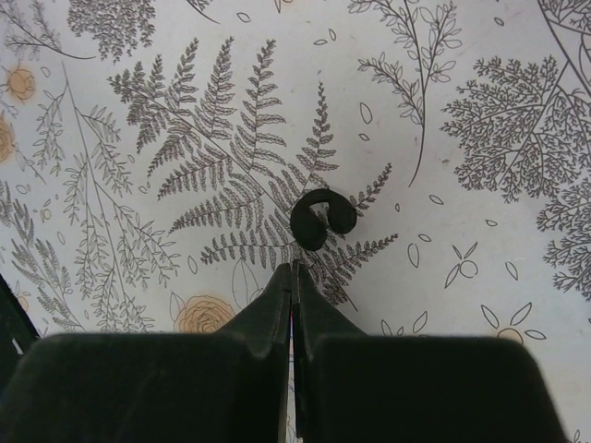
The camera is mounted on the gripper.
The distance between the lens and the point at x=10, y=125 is 8 in.
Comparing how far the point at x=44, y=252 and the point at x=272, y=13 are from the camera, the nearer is the point at x=272, y=13.
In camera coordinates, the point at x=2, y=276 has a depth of 9 in.
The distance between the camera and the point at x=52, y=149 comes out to 8 in.
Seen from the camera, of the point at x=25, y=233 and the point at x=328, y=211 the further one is the point at x=25, y=233.
